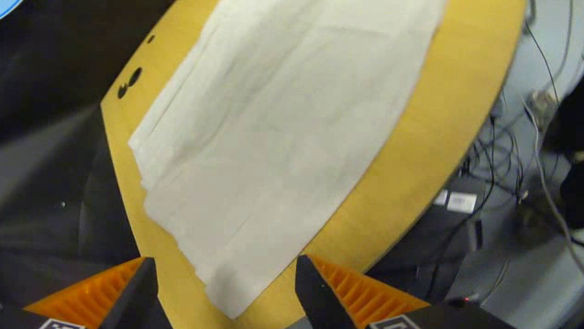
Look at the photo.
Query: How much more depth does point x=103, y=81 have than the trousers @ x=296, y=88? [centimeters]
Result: 32.2 cm
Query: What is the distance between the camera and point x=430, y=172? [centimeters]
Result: 20.8 cm
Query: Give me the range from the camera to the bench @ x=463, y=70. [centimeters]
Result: 21.1 cm
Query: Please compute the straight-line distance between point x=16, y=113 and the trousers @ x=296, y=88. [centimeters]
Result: 66.0 cm
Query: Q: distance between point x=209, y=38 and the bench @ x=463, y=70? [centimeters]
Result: 39.5 cm
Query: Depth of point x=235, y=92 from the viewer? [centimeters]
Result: 35.3 cm
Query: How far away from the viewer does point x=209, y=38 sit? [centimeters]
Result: 43.4 cm
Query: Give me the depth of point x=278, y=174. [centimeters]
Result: 28.1 cm
